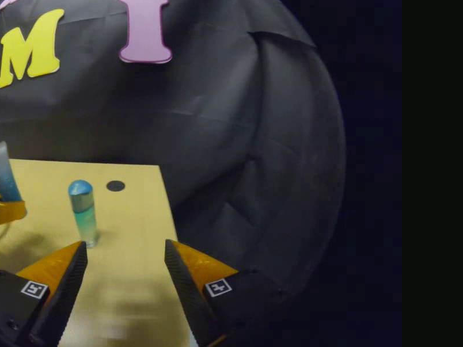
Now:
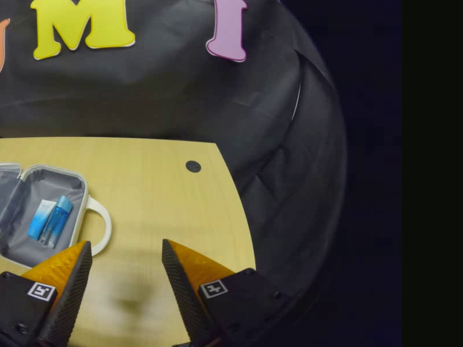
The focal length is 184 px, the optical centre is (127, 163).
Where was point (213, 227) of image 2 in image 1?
hidden
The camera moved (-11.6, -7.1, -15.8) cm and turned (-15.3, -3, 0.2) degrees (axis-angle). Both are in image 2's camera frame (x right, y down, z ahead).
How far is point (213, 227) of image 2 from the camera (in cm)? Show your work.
In image 1: hidden, so can't triangulate
Depth ≈ 43.8 cm
